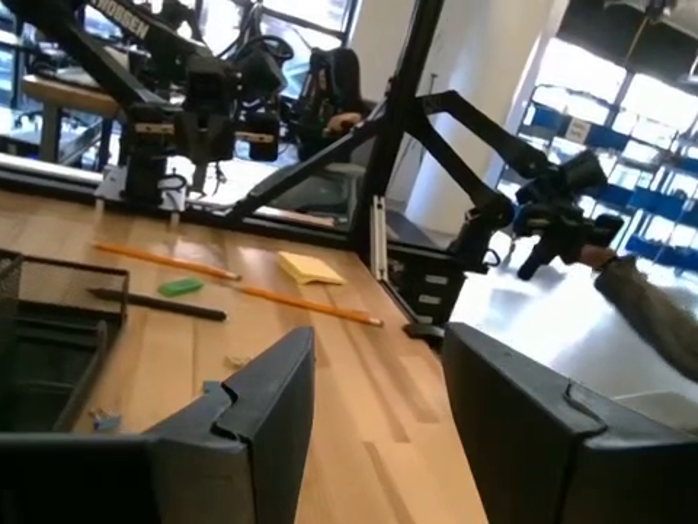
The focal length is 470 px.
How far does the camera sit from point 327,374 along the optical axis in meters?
0.45

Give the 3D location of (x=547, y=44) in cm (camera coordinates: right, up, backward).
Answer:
(155.3, 170.3, -371.5)

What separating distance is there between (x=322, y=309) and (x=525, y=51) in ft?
12.51

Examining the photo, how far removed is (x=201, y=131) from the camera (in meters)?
0.57

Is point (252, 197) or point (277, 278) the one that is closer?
point (277, 278)

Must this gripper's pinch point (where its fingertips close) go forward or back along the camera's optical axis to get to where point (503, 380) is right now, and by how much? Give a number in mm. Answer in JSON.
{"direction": "back", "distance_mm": 34}

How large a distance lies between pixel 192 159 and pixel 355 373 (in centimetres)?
31.3

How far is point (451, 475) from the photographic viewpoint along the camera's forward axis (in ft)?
1.21

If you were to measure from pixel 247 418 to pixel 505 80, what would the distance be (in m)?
4.19

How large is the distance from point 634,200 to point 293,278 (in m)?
4.74

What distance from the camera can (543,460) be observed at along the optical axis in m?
0.07

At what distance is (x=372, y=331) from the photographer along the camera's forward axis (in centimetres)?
57.0

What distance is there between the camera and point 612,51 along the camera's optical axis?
4.30 m

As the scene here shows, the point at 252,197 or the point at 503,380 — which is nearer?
the point at 503,380

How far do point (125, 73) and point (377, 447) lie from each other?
620mm

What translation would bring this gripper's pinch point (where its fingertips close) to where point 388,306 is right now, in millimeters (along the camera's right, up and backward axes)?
(47, -41, -543)

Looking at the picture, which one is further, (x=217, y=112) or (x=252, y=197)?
(x=252, y=197)

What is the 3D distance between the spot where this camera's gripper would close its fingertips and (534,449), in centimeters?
4.7

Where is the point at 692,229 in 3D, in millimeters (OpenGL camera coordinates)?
(3217, 305, -4440)

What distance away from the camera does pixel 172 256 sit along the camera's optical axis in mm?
599

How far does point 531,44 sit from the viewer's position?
144.49 inches

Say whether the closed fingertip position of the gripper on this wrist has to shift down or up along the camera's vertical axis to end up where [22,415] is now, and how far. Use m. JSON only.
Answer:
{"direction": "down", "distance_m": 0.081}

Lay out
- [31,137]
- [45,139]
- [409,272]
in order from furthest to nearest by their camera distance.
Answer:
1. [31,137]
2. [45,139]
3. [409,272]

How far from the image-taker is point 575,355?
275.2cm

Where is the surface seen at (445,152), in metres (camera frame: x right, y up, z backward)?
(0.190, 0.217, -0.937)

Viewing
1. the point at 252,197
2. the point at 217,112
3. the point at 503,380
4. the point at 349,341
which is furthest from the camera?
the point at 252,197

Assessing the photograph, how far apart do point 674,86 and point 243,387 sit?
5478 millimetres
